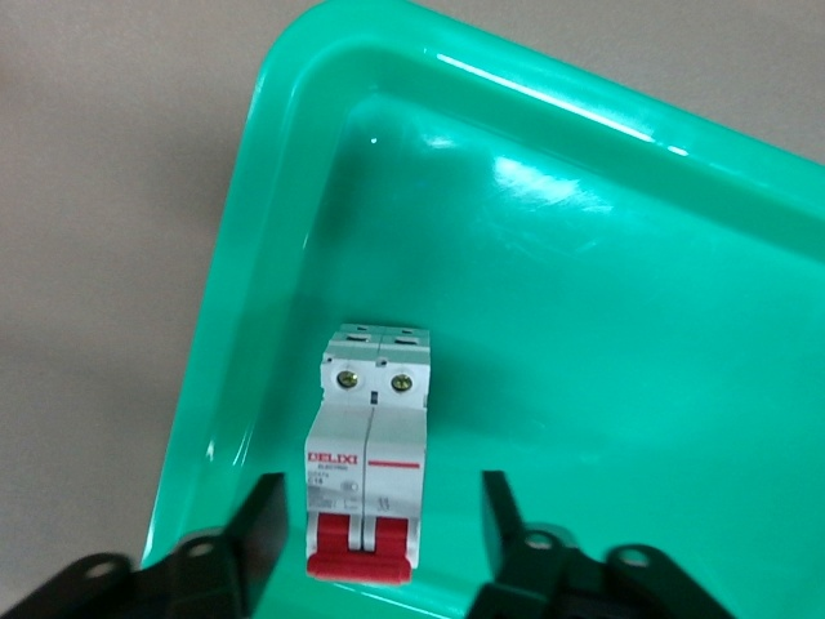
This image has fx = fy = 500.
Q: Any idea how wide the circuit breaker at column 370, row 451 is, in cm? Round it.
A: 3 centimetres
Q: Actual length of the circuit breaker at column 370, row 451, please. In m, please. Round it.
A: 0.09 metres
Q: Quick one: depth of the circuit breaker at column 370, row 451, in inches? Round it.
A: 6 inches
